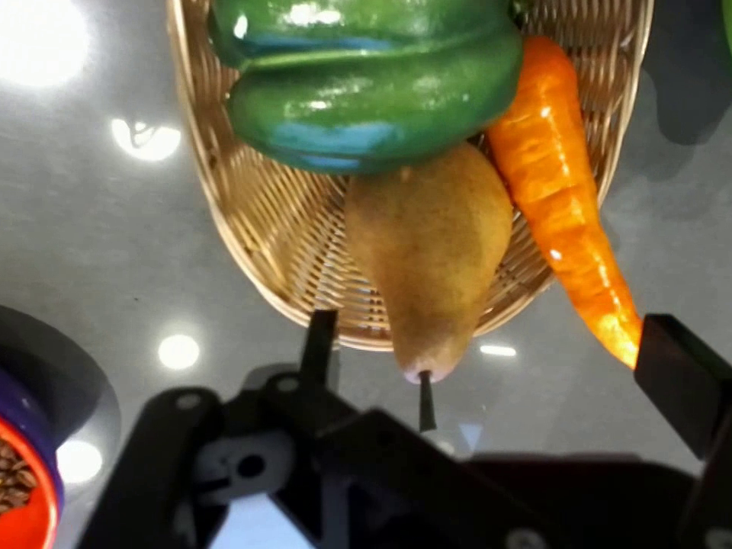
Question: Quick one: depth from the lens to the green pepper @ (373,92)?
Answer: 15.0 cm

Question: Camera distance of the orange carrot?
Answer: 19.0 cm

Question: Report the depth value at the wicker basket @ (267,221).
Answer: 21.6 cm

